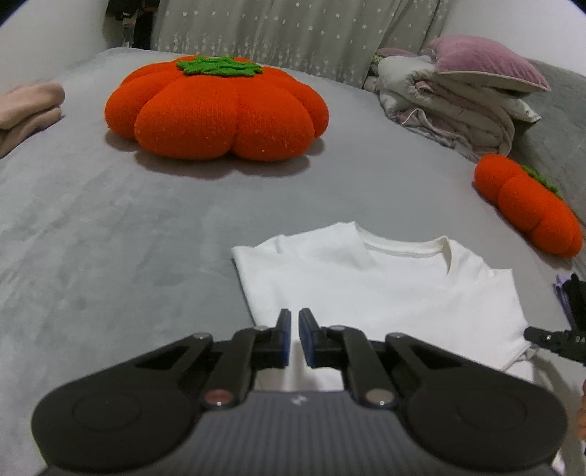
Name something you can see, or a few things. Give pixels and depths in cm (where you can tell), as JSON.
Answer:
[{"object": "white T-shirt", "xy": [385, 286], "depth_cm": 25.7}, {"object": "purple pillow", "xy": [483, 62], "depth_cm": 54.4}, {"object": "beige cloth", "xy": [29, 106]}, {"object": "folded quilt", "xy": [451, 110], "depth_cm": 74.1}, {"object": "grey bed cover", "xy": [110, 238], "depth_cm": 21.1}, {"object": "big orange pumpkin cushion", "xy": [220, 110], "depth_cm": 28.9}]

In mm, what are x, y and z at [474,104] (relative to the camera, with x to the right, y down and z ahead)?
(614, -521, 707)

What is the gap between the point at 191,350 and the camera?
0.08 meters

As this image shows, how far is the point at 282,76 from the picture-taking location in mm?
410

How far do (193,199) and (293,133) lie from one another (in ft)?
0.52

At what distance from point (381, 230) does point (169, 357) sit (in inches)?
11.88

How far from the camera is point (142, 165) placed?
297mm

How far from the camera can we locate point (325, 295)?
228 mm

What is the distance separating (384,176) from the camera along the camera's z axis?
1.486ft

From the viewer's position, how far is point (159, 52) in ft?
3.08

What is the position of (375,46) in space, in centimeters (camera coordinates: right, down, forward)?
(60.9, -165.2, 166.2)

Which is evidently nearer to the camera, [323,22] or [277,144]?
[277,144]

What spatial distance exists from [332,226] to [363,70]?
86.17 inches

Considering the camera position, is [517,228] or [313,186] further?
[517,228]

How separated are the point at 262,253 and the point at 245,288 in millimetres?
42

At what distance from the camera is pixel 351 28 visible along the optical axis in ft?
5.17

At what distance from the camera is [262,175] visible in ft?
1.14

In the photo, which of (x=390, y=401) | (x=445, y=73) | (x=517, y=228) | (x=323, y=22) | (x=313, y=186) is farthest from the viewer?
(x=323, y=22)
